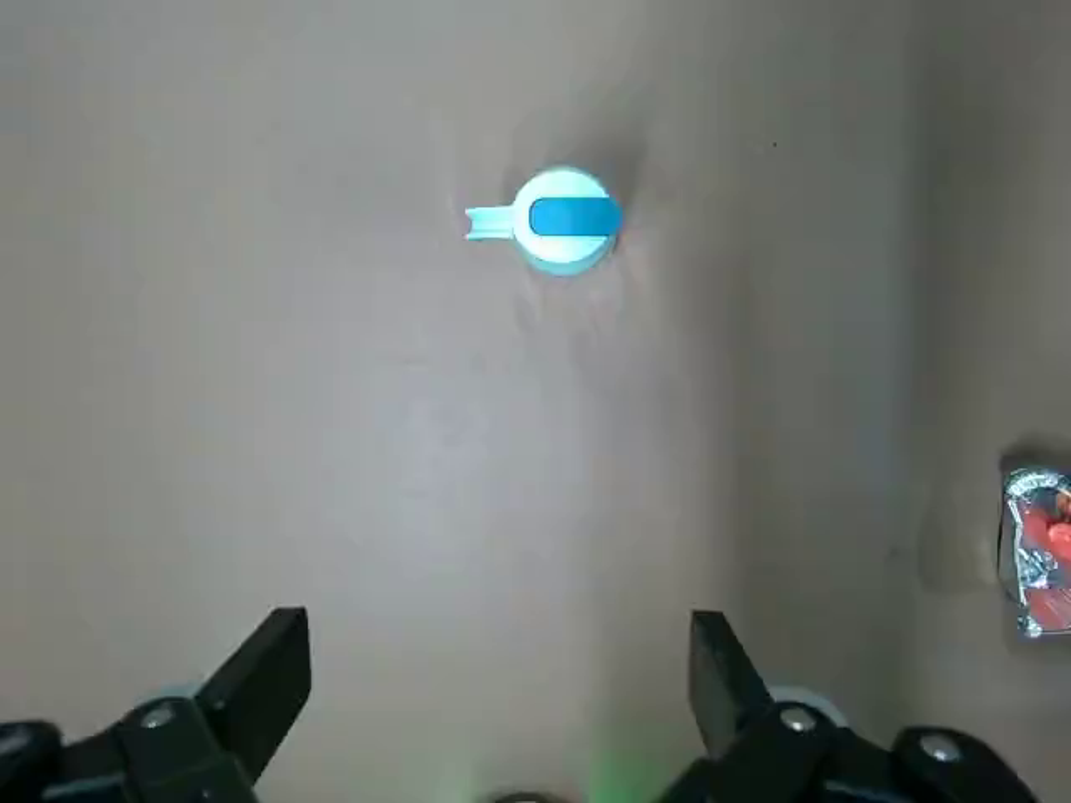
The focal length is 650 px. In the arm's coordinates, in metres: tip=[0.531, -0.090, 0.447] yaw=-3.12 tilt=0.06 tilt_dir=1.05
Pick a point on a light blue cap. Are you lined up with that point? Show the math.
Light blue cap: at (563, 218)
Spot straight below the gripper: (553, 378)
Offset right in the picture ≈ 0.011 m
Offset up in the picture ≈ 0.121 m
Picture right, in the arm's axes = (cos(yaw), sin(yaw)) = (cos(-3.12), sin(-3.12)) = (-1.000, -0.022)
Picture up, in the arm's axes = (-sin(yaw), cos(yaw)) = (0.022, -1.000)
Move = offset right * picture right + offset up * picture up = 0.011 * (-1.000, -0.022) + 0.121 * (0.022, -1.000) = (-0.008, -0.121) m
New position = tip + move = (0.531, -0.090) + (-0.008, -0.121) = (0.523, -0.211) m
Distance to move = sqrt((-0.008)^2 + (-0.121)^2) = 0.121 m
Lined up (within 0.02 m)? 0.121 >= 0.02, so no
